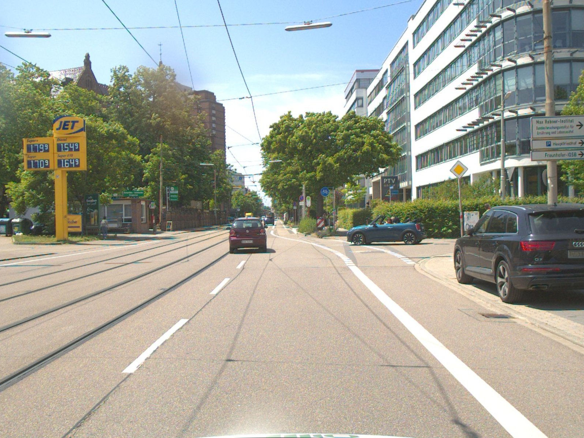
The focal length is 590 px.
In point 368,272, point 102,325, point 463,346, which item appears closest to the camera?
point 463,346

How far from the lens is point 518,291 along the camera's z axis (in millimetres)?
10623

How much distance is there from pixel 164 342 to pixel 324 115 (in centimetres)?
4021

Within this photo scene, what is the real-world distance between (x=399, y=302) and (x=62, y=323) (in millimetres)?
5998

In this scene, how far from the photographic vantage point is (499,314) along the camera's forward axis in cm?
997

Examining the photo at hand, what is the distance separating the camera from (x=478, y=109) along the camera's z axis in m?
43.0

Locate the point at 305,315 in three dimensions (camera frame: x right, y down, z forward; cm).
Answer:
(22, 149, 956)

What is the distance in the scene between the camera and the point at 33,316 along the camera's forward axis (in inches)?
382

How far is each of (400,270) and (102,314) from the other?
9.67m

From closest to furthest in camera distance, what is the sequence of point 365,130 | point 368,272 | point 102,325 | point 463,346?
point 463,346
point 102,325
point 368,272
point 365,130

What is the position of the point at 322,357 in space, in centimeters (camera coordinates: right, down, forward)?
(34, 149, 666)

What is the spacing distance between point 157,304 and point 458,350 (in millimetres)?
5851

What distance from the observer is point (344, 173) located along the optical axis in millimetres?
41711

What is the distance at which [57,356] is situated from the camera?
22.5 feet

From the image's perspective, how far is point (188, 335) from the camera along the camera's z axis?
7.95 m

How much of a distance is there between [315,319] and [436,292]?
14.3ft

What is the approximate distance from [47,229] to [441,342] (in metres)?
46.0

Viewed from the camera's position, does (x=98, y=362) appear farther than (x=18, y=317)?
No

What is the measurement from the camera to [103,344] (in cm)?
736

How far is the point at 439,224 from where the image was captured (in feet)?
107

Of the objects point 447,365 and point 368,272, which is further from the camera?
point 368,272

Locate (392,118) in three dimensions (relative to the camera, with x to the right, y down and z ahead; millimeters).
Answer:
(12258, -11661, 71902)

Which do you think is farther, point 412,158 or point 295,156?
point 412,158
